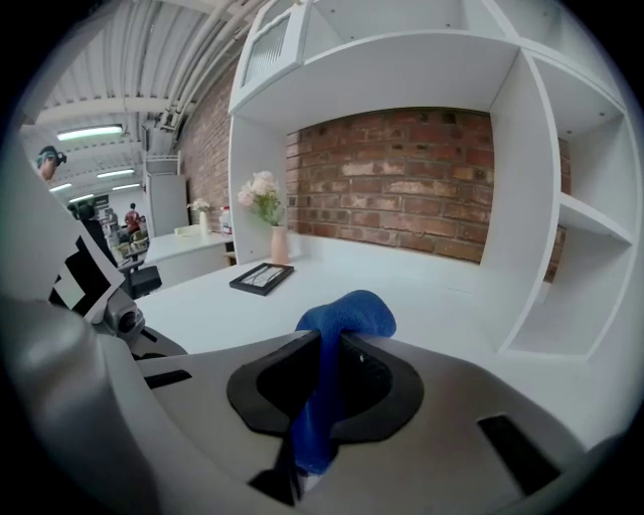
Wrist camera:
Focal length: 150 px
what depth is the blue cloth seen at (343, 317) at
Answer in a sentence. The blue cloth seen at (343, 317) lies at roughly 10.2 cm from the camera.
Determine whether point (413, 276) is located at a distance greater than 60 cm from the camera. No
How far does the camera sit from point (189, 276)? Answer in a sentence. Point (189, 276) sits 74.9 cm from the camera.
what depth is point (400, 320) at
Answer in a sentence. Point (400, 320) has a depth from the camera of 25.3 cm.
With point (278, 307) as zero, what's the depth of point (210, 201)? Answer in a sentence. Along the depth axis, point (210, 201) lies beyond point (278, 307) by 93.7 cm.
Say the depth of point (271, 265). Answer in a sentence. The image puts point (271, 265) at a depth of 46.6 cm.
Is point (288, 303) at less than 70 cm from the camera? Yes
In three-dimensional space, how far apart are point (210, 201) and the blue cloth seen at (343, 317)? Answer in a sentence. Measured in 3D, the distance from point (210, 201) to the blue cloth seen at (343, 317) is 170.9 cm.
